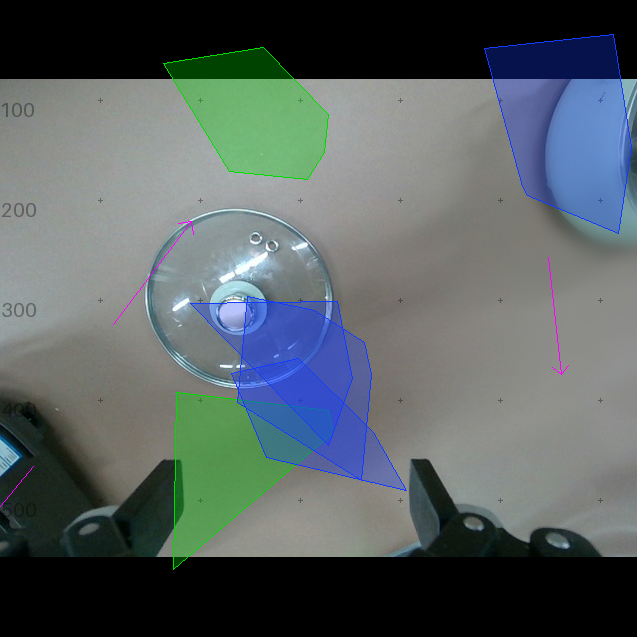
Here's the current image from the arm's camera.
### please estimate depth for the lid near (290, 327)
519 millimetres from the camera.

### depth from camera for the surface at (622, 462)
The surface at (622, 462) sits about 633 millimetres away.

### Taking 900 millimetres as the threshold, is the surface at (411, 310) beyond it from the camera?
No

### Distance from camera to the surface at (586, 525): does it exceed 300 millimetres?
Yes

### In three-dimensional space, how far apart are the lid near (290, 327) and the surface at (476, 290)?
approx 259 millimetres

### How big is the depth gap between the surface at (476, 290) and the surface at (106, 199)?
Estimated 69 millimetres.

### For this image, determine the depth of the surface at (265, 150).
It's 455 millimetres away.

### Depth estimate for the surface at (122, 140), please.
I'd say 440 millimetres.

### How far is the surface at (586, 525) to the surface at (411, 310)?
Roughly 521 millimetres.

